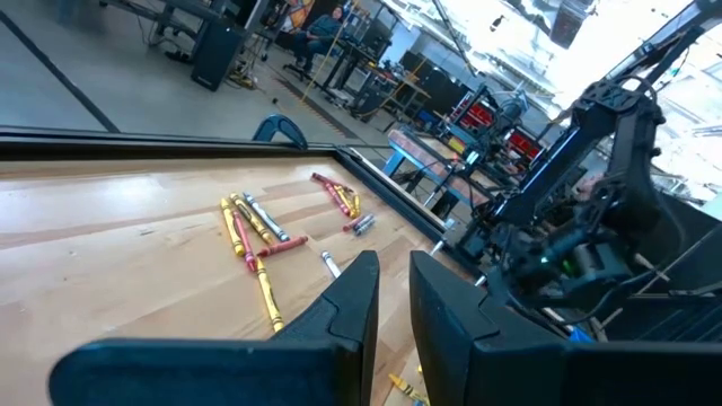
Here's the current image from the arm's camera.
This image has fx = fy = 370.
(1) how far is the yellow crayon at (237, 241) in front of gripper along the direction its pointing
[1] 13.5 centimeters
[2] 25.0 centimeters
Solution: 2
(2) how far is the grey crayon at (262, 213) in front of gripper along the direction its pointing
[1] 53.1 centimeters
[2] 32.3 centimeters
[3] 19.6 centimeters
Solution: 2
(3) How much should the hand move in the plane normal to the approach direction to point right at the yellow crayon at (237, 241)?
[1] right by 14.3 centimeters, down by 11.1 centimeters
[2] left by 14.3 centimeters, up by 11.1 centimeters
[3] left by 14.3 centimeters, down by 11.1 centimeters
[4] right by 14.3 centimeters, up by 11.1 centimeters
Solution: 3
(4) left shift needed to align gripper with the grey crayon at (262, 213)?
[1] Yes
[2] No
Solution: 1
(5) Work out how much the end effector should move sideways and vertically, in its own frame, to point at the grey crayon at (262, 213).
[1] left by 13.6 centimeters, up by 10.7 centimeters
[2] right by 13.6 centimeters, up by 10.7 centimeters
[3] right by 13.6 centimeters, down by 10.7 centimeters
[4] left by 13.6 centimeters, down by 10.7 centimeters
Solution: 4
